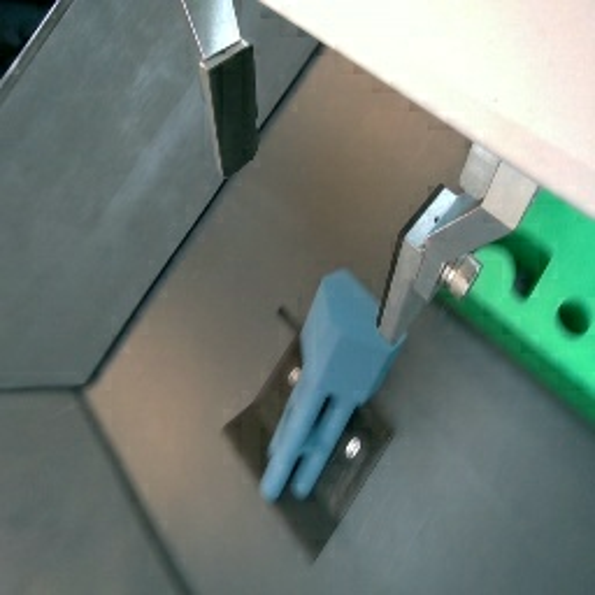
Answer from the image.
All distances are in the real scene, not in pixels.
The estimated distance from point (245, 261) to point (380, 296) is 15 centimetres.
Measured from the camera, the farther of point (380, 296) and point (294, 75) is point (294, 75).
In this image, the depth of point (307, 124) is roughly 43 centimetres.
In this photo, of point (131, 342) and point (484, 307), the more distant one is point (131, 342).
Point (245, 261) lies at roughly 41 centimetres from the camera.
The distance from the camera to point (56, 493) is 37 centimetres.
